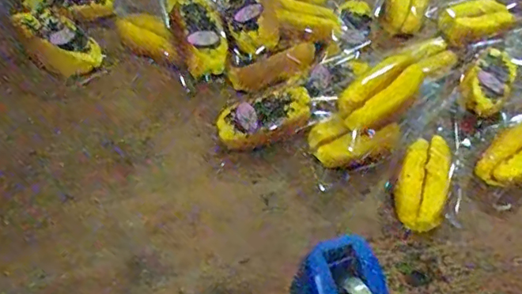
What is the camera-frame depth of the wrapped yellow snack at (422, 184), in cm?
67.4
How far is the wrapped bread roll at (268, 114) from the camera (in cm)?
70.7
